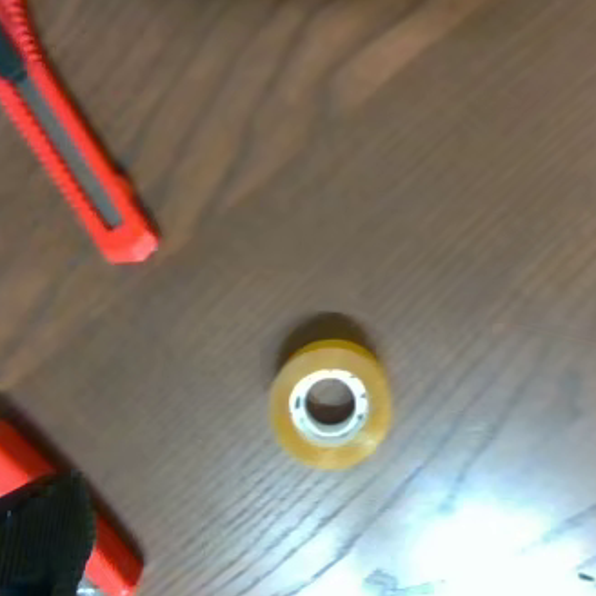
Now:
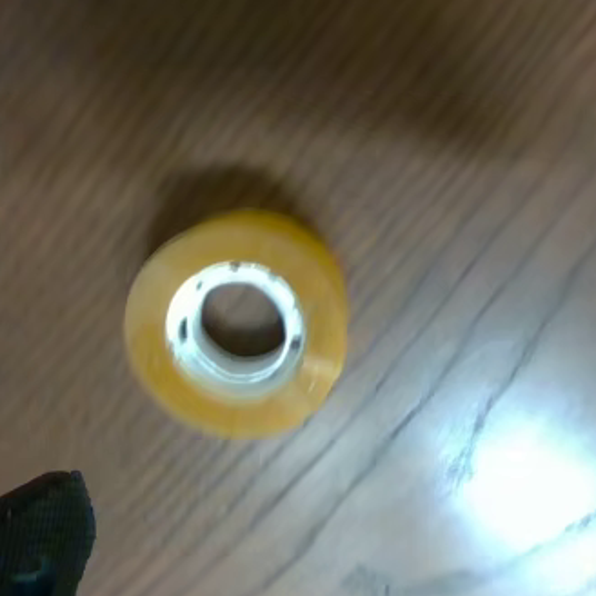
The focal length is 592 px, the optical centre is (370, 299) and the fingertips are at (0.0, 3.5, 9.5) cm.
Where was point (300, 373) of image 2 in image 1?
[360, 435]
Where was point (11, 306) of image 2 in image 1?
[195, 379]
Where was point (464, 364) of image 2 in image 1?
[454, 438]
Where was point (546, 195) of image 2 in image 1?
[506, 343]
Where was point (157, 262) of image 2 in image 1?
[292, 364]
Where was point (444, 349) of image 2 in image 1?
[444, 428]
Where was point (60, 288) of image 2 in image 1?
[225, 372]
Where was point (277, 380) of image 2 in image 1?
[346, 437]
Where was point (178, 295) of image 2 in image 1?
[299, 383]
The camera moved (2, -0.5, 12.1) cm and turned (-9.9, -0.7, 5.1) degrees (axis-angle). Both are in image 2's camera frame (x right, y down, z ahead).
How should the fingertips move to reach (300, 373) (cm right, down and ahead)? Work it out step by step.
Match in image 1: (360, 435)
Lens distortion: small
With the camera's turn undone = (360, 435) rotated by (9.9, 0.7, -5.1) degrees = (375, 331)
Shift in x = 375 - 300 = 75 px
Pixels from centre = 375 - 370 = 5 px
Depth = (focal length · move right - pixels from centre · move ahead) / shift = (592 · 2 - 5 · 12.1) / 75 = (1184 - 60.5) / 75 = 1123.5 / 75 = 15.0 cm
Right of the camera = (x - centre x) · depth / focal length = (300 - 370) · 15.0 / 592 = -1.8 cm
Down from the camera = (y - centre y) · depth / focal length = (373 - 299) · 15.0 / 592 = 1.9 cm
From the fingertips = (right, down, depth) - fingertips = (-1.8, 1.9, 15.0) - (0.0, 3.5, 9.5) = (-1.8, -1.6, 5.5) cm
Between the fingers? no
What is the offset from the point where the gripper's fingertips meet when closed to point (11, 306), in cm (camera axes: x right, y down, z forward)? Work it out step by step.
Match in image 1: (195, 379)
Lens distortion: small
With the camera's turn undone = (195, 379) rotated by (9.9, 0.7, -5.1) degrees = (208, 291)
Shift in x = 208 - 11 = 197 px
Pixels from centre = 208 - 370 = -162 px
Depth = (focal length · move right - pixels from centre · move ahead) / shift = (592 · 2 - (-162) · 12.1) / 197 = (1184 - (-1960.2)) / 197 = 3144.2 / 197 = 16.0 cm
Right of the camera = (x - centre x) · depth / focal length = (11 - 370) · 16.0 / 592 = -9.7 cm
Down from the camera = (y - centre y) · depth / focal length = (306 - 299) · 16.0 / 592 = 0.2 cm
From the fingertips = (right, down, depth) - fingertips = (-9.7, 0.2, 16.0) - (0.0, 3.5, 9.5) = (-9.7, -3.3, 6.5) cm
Between the fingers? no
